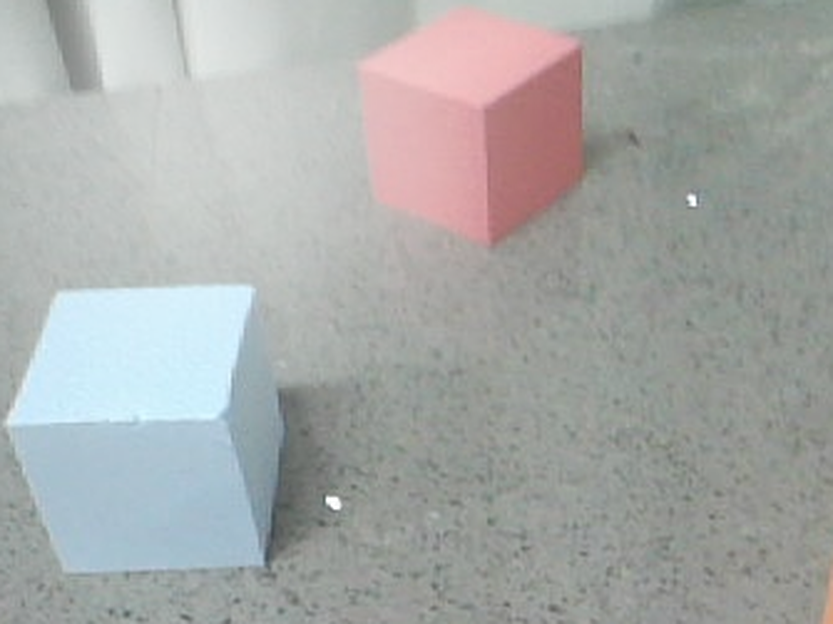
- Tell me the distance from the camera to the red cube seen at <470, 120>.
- Approximately 434 mm.
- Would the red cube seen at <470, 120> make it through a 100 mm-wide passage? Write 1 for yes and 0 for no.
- 1
